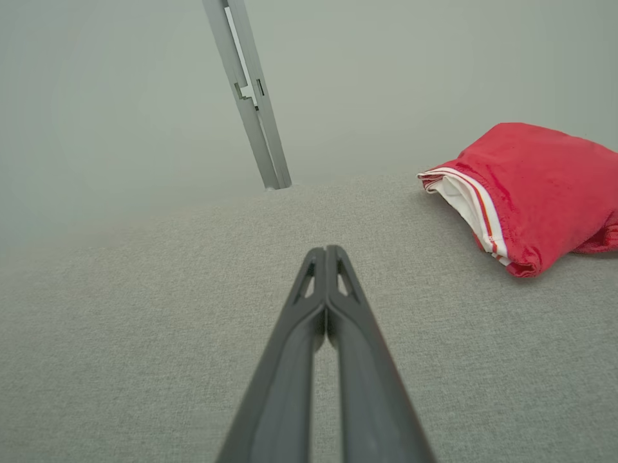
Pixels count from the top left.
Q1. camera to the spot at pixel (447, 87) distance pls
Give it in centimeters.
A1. 68.2 centimeters.

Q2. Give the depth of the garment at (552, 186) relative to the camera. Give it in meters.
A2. 0.281 meters.

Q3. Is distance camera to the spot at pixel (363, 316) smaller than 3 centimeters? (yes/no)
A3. No.

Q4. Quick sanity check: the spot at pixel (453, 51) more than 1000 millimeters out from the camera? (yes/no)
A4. No.

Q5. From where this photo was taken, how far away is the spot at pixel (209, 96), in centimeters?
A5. 73.3 centimeters.

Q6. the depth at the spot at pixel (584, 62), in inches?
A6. 25.0 inches.

